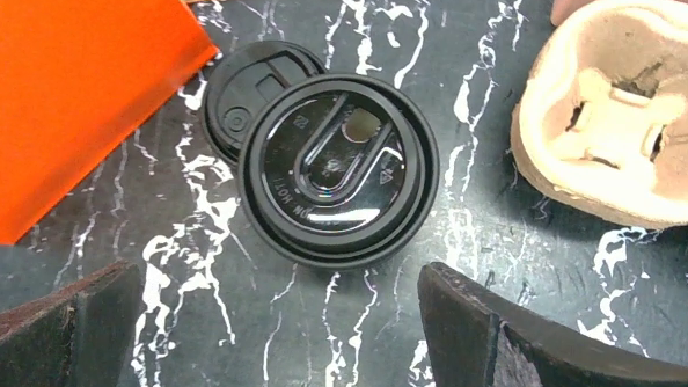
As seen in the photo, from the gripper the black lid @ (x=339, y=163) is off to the right.
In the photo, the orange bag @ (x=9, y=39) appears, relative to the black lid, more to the left.
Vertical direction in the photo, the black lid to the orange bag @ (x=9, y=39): up.
